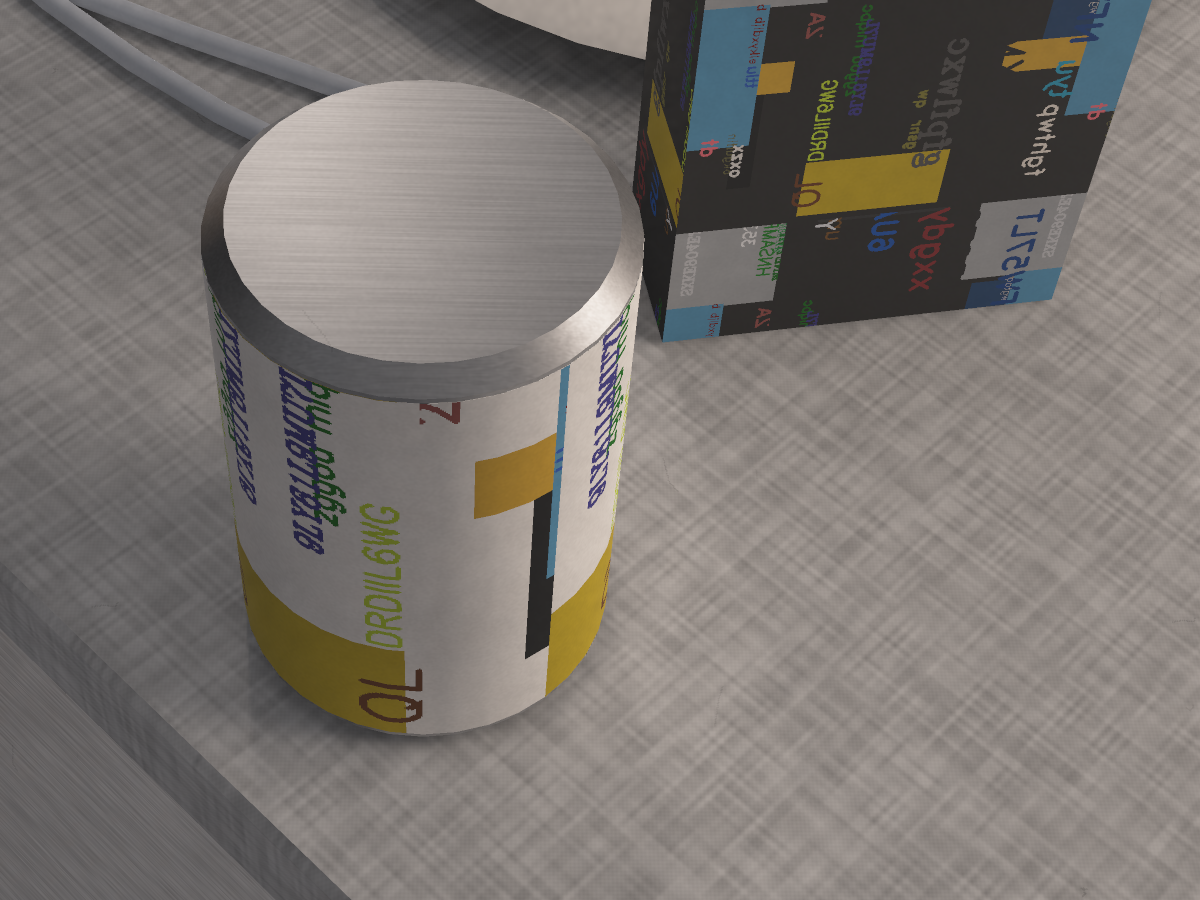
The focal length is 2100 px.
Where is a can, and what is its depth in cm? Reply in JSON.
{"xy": [423, 396], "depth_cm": 32.8}
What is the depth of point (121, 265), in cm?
48.6
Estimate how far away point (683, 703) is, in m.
0.42
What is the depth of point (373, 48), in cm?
53.8
